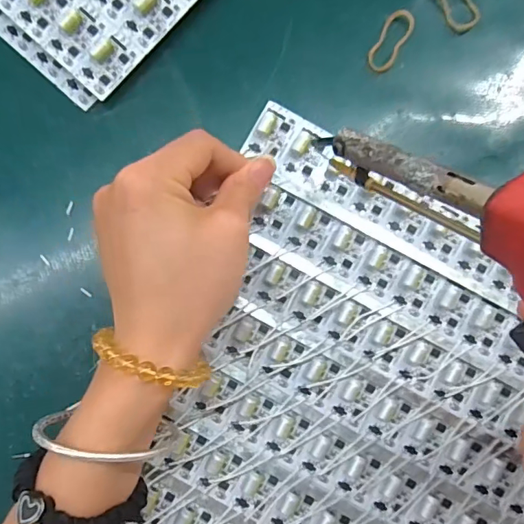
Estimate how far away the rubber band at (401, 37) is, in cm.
27.7
